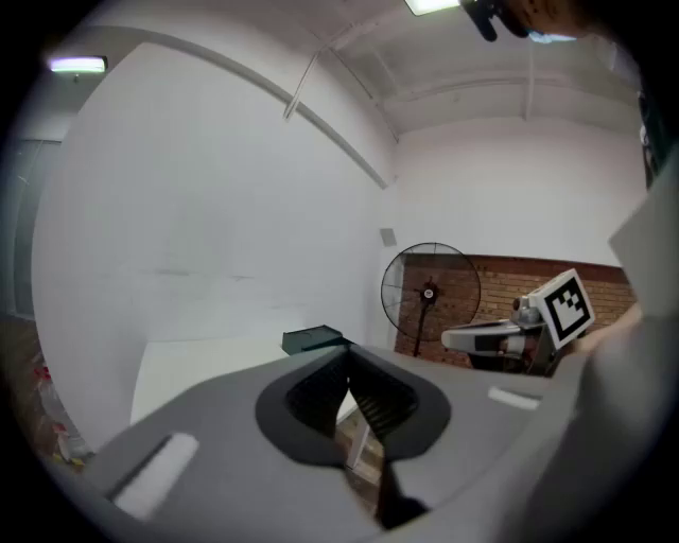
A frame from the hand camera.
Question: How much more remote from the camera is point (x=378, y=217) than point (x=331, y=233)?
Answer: 48.8 centimeters.

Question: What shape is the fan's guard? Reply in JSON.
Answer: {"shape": "round"}

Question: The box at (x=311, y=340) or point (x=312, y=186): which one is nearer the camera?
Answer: The box at (x=311, y=340).

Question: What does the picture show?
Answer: A fisheye view past a grey and black gripper shows a room with white walls, a light-coloured table, a black fan and another device bearing a black-and-white marker.

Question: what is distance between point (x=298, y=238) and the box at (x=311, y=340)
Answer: 56.0 centimeters.

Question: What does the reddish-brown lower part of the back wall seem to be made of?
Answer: It seems to be made of brick.

